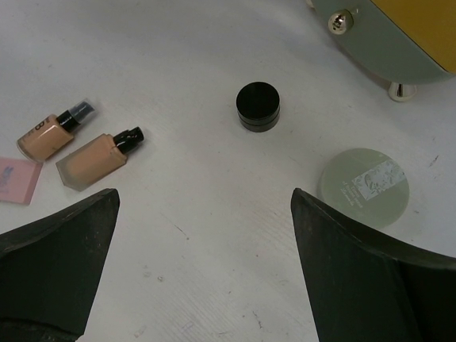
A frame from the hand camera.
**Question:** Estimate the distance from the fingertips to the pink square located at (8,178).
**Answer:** Roughly 333 millimeters.

